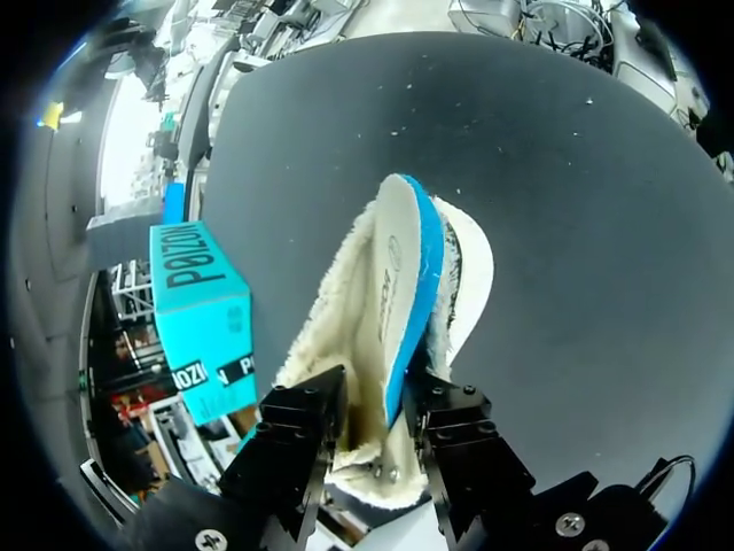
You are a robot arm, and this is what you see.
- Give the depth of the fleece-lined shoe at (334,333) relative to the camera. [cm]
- 12.1 cm
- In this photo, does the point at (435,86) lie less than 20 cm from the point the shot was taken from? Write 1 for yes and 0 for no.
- 1
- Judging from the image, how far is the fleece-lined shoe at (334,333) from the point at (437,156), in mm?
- 123 mm
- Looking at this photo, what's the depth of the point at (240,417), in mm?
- 1799 mm
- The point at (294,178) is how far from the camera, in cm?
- 22.8 cm
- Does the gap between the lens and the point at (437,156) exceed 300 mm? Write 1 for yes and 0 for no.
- 0
